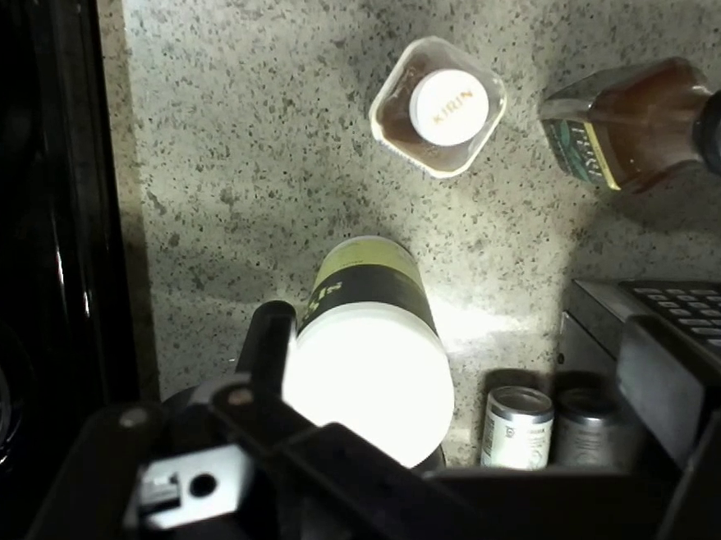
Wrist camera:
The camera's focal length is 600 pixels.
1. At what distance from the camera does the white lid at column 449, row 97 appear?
24.6 centimetres
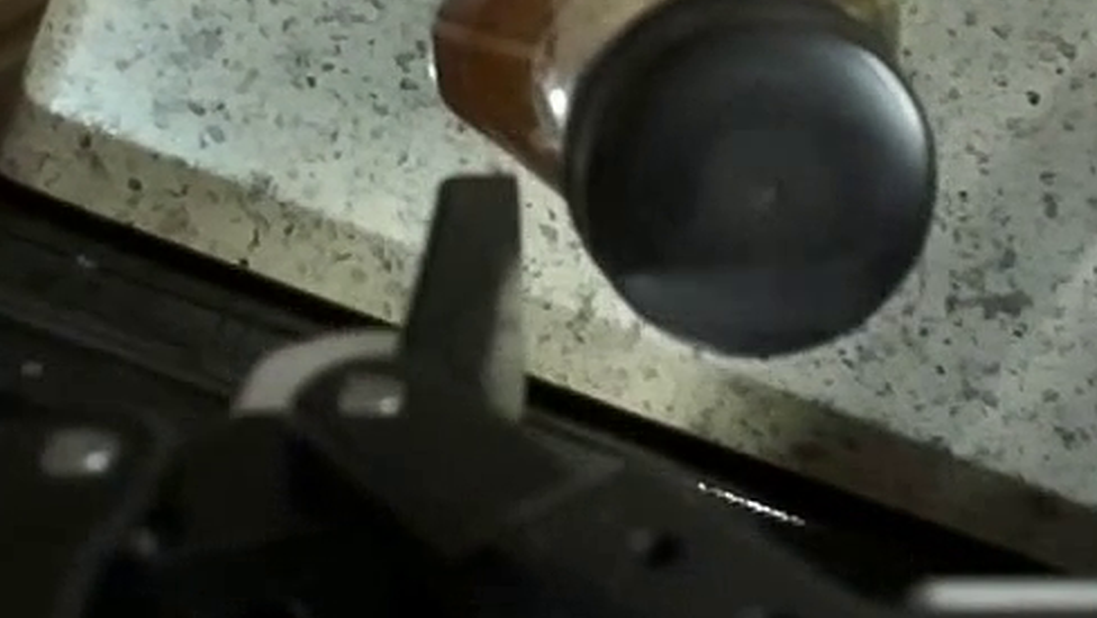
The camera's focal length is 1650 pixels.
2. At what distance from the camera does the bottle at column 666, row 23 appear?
17.5 centimetres
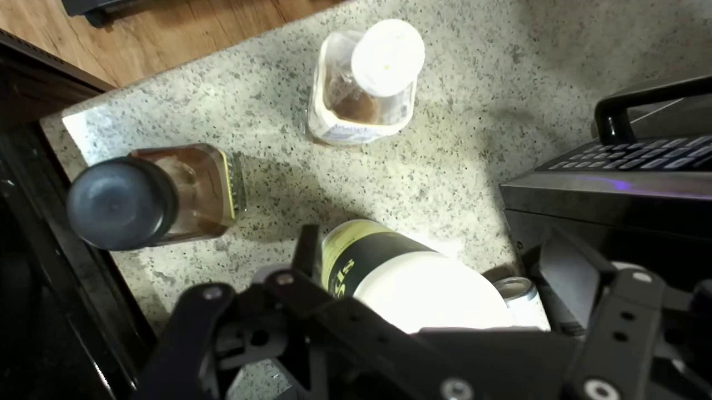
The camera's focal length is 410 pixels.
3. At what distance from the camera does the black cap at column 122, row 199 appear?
16.7 centimetres
